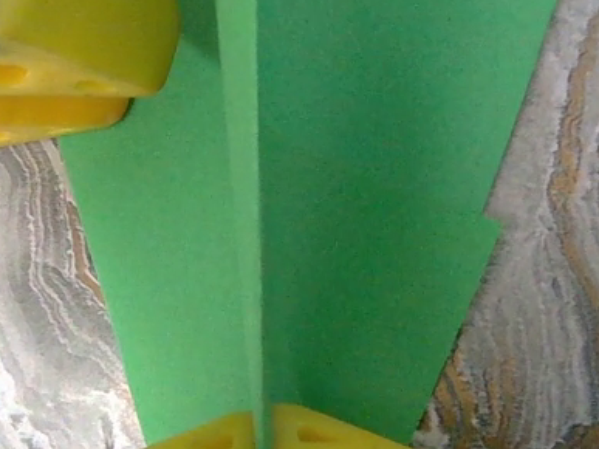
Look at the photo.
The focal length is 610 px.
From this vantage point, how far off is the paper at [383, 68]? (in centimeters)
I'd say 10cm.

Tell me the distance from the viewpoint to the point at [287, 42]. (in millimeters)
The camera is 106mm from the point at [287, 42].

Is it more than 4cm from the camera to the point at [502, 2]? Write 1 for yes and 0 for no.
1

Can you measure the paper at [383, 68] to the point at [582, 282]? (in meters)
Around 0.04m.

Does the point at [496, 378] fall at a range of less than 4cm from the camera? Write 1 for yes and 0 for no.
0

